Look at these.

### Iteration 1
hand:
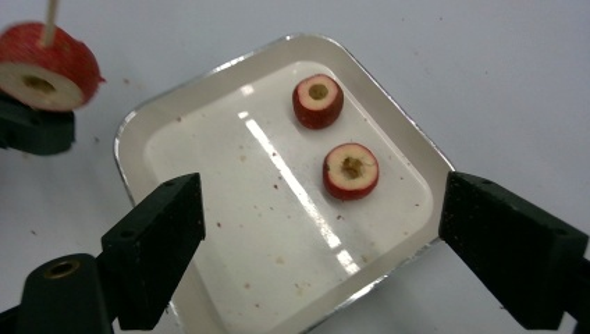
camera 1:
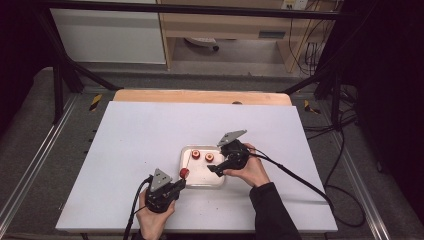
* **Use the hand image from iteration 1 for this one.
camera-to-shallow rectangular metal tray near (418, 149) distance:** 6.6 inches

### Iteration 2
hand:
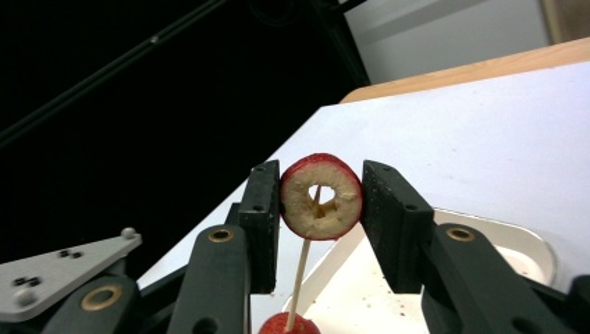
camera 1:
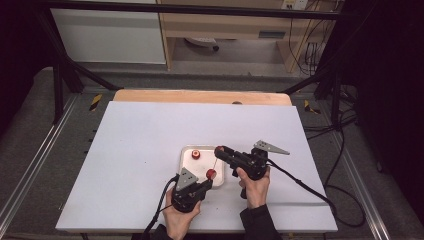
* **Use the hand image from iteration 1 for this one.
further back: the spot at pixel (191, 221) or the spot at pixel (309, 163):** the spot at pixel (309, 163)
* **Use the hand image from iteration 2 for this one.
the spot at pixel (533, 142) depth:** 10.0 inches
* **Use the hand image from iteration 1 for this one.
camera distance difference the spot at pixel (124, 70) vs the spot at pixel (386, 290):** 2.6 inches
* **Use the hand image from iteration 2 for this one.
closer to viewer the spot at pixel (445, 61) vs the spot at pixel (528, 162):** the spot at pixel (528, 162)
